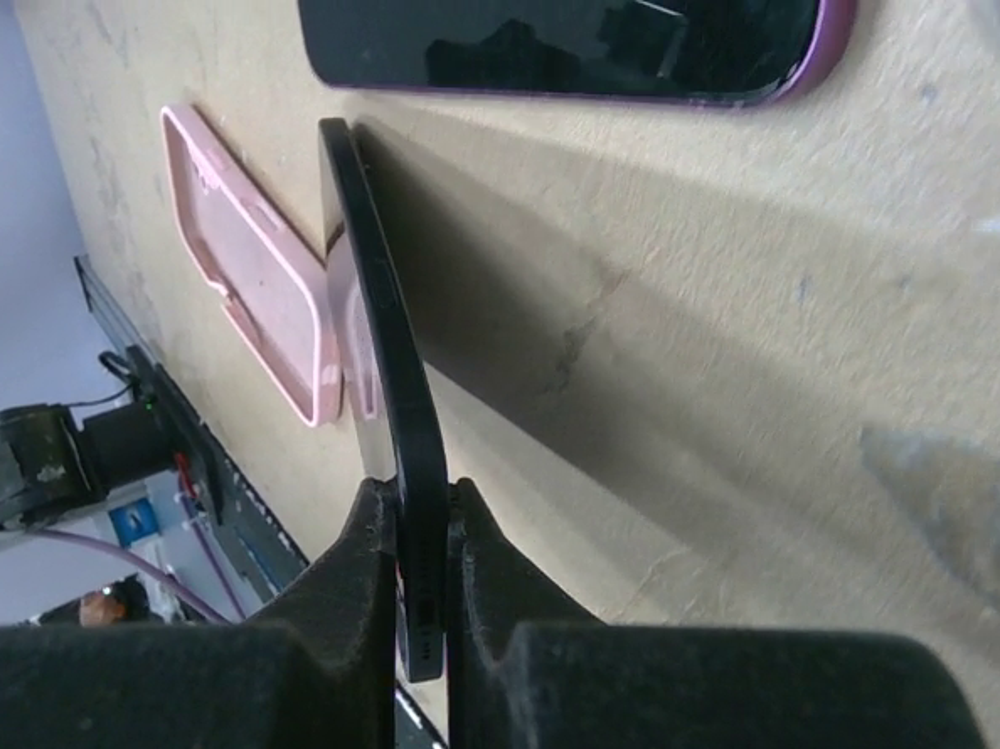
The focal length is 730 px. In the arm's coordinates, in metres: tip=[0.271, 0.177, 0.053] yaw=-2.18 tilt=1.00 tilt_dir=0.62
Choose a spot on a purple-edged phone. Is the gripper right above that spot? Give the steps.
Purple-edged phone: pixel (670, 51)
Going straight down, the gripper lands at: (587, 419)
Error right in the image ≈ 0.013 m
Error up in the image ≈ 0.080 m
Image right, in the arm's axes = (cos(yaw), sin(yaw)) = (cos(-2.18), sin(-2.18)) = (-0.572, -0.820)
Image up, in the arm's axes = (-sin(yaw), cos(yaw)) = (0.820, -0.572)
Move = error right × image right + error up × image up = 0.013 × (-0.572, -0.820) + 0.080 × (0.820, -0.572) = (0.058, -0.056) m
Target = tip + move = (0.271, 0.177) + (0.058, -0.056) = (0.329, 0.121) m
Length of the move = √(0.058² + (-0.056)²) = 0.081 m
Lined up (within 0.02 m)? 0.081 ≥ 0.02, so no
